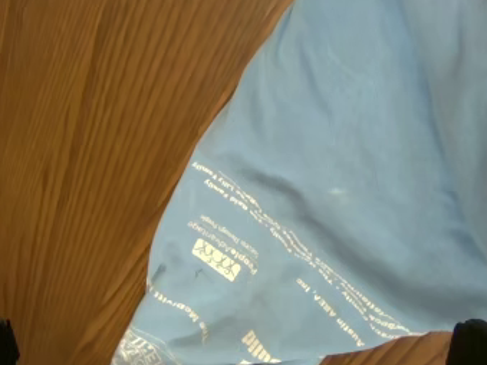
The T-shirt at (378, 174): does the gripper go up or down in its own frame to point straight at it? Shift down.
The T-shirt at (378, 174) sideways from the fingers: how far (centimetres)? 8.6 cm to the right or so.
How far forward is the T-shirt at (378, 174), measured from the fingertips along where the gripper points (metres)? 0.180 m forward.
